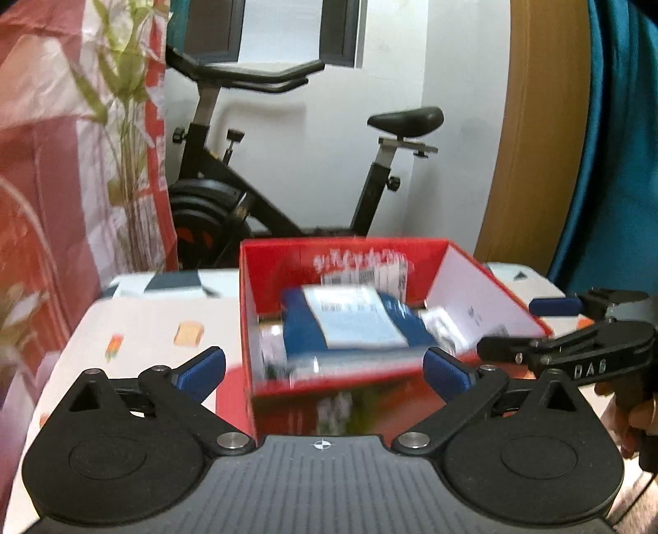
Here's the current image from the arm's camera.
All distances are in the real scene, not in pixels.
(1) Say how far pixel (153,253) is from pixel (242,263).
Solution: 19.0 inches
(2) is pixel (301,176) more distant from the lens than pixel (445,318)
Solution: yes
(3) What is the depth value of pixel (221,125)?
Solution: 40.5 inches
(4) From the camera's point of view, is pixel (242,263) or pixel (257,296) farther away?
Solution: pixel (257,296)
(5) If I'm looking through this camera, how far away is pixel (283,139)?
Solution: 43.1 inches
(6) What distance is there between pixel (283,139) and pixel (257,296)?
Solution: 34.9 inches
